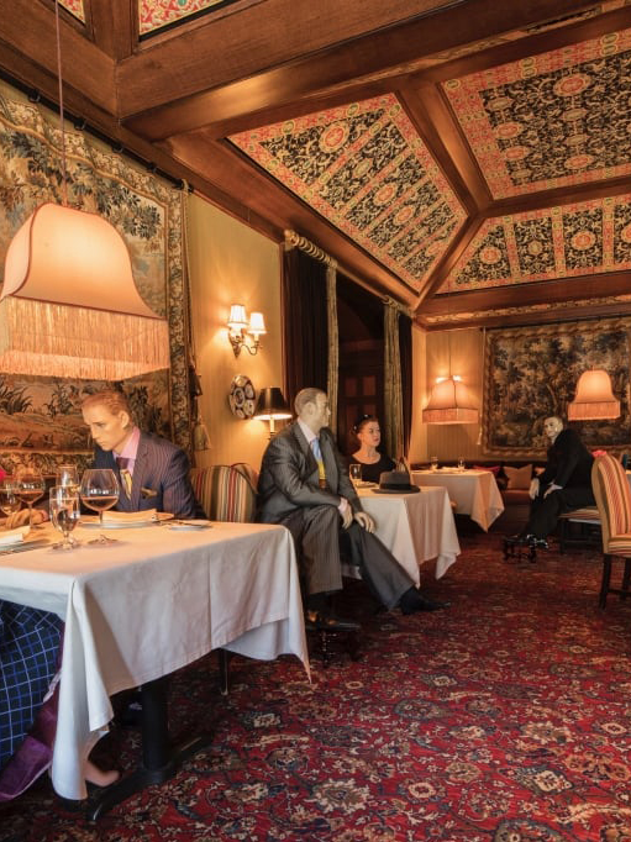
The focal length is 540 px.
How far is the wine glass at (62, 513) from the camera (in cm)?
171.9
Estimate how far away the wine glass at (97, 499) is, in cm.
182.6
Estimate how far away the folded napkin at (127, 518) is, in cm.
221.3
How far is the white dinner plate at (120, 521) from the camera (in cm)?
218.2
